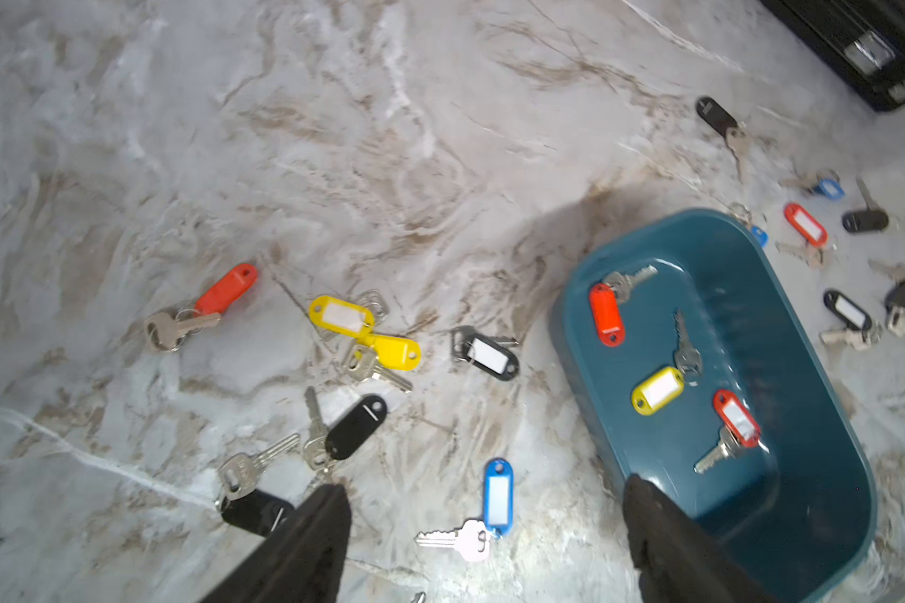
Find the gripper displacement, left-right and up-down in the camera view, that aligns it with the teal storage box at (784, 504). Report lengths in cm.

About 23.2 cm right and 17.3 cm down.

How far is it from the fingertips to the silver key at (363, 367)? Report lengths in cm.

I estimate 19.0 cm.

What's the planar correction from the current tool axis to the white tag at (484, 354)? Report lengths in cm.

It's 0.3 cm left and 7.3 cm down.

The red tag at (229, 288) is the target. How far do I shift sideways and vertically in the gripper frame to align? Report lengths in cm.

Move 18.4 cm left and 2.1 cm down.

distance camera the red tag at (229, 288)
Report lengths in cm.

Close to 25.5 cm.

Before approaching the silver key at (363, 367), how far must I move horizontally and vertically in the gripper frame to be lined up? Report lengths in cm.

You'd move 9.1 cm left and 7.3 cm down.

